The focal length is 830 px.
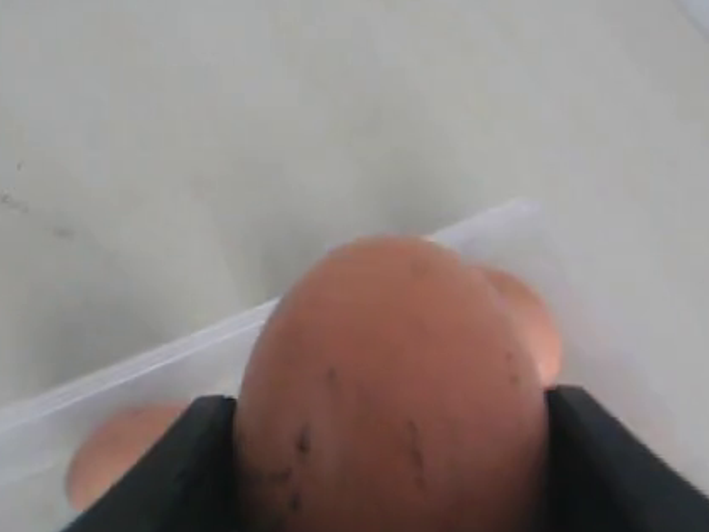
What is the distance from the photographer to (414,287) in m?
0.098

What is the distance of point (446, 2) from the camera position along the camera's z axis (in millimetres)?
421

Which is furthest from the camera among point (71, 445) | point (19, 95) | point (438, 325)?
point (19, 95)

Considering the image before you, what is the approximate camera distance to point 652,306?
367 millimetres

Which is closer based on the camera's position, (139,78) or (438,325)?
(438,325)

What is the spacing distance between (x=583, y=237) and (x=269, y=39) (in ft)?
0.571

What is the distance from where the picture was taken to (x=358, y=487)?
0.088m

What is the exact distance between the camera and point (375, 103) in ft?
1.273

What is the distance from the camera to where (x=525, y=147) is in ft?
1.281

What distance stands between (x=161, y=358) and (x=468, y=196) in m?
0.151

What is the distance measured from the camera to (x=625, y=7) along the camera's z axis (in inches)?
17.25

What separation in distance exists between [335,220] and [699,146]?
0.190m

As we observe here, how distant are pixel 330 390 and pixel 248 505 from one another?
19 mm

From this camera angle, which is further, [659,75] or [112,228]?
[659,75]

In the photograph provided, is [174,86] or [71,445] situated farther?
[174,86]

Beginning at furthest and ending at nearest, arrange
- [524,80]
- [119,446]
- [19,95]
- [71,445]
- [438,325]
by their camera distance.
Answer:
[524,80] > [19,95] > [71,445] > [119,446] > [438,325]

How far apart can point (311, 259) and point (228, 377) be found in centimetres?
6.0

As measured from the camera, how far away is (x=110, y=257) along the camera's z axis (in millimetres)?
339

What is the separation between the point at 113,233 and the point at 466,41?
0.196 meters

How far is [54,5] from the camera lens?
0.384 m

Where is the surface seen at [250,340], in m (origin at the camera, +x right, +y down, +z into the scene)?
(-0.041, 0.029, 0.334)

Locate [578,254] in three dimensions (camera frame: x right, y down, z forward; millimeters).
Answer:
(100, -5, 371)

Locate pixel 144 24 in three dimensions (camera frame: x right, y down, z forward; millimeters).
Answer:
(-98, -113, 387)
